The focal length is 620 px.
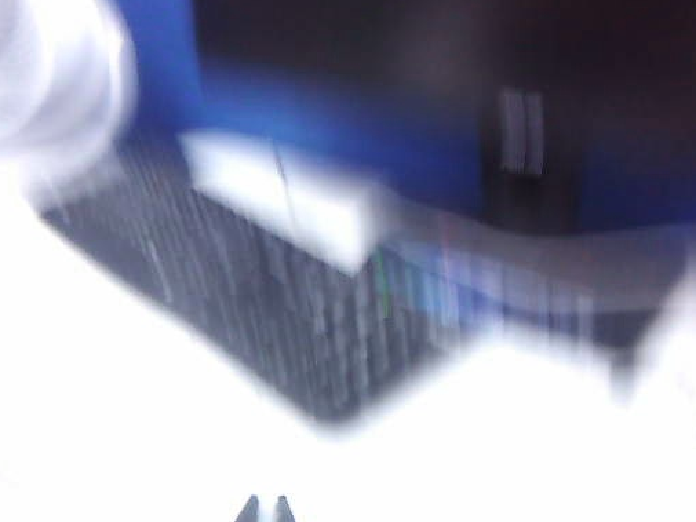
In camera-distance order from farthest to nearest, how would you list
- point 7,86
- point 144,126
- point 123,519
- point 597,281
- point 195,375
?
point 144,126 > point 7,86 > point 597,281 > point 195,375 > point 123,519

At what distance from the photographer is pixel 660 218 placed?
54.3cm

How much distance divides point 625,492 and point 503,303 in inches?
6.09

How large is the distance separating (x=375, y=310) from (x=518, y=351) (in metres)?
0.098

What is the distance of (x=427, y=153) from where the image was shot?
25.07 inches

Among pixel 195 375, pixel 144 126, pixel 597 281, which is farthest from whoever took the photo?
pixel 144 126

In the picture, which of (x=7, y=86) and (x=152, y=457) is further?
(x=7, y=86)

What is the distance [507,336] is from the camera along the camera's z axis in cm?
43.1

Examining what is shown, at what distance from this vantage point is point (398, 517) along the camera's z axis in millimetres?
315

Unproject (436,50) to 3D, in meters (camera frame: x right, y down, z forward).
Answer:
(0.062, -0.149, 0.446)

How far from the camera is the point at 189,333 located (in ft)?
1.395

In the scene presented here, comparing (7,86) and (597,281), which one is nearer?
(597,281)

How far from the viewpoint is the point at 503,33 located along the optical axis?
16.38 inches

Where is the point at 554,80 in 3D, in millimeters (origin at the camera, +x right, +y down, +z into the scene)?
(134, -117, 412)

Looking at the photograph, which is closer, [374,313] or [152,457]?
[152,457]

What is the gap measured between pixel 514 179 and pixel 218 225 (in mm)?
240

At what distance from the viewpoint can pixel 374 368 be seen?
1.239ft

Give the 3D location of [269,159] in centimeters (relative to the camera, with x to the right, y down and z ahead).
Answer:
(-8.9, -11.5, 70.5)

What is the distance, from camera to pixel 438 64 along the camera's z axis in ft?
1.473

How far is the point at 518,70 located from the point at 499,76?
13mm

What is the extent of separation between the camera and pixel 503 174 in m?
0.499

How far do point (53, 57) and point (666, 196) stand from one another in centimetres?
57.9

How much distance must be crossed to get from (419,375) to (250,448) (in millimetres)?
111
